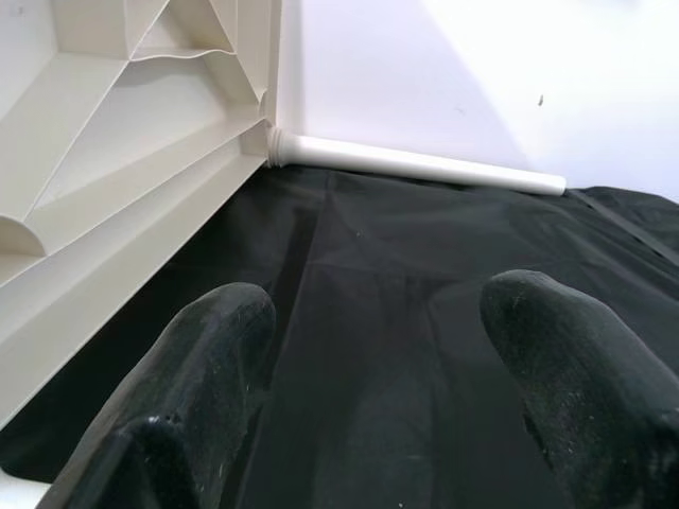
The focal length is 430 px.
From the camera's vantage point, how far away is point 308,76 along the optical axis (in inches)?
22.04

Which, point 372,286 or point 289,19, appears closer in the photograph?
point 372,286

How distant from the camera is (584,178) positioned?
60.1cm

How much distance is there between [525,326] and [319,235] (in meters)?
0.306

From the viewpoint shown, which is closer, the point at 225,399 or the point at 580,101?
the point at 225,399

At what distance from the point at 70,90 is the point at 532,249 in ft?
1.212

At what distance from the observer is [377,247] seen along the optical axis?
1.215 feet

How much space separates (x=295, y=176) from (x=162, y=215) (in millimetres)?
215

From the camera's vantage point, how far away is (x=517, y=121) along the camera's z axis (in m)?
0.579

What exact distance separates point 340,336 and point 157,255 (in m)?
0.140

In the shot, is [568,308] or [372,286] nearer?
[568,308]

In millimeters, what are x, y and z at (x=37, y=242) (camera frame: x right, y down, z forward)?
(-121, -2, 172)

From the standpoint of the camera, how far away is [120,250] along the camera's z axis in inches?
11.32

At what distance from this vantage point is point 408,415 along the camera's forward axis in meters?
0.204

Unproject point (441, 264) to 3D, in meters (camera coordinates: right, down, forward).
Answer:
(0.083, 0.014, 0.350)

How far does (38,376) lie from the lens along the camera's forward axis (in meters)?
0.186

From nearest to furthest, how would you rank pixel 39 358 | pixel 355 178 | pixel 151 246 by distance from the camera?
pixel 39 358, pixel 151 246, pixel 355 178

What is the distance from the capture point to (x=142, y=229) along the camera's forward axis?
0.317 meters

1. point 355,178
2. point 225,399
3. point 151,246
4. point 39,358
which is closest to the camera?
point 225,399

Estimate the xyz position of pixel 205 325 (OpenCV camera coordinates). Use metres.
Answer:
(-0.023, 0.013, 0.073)

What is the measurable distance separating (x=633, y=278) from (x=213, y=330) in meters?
0.403

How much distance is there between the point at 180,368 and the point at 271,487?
12.4 cm

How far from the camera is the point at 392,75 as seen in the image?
56.4 centimetres
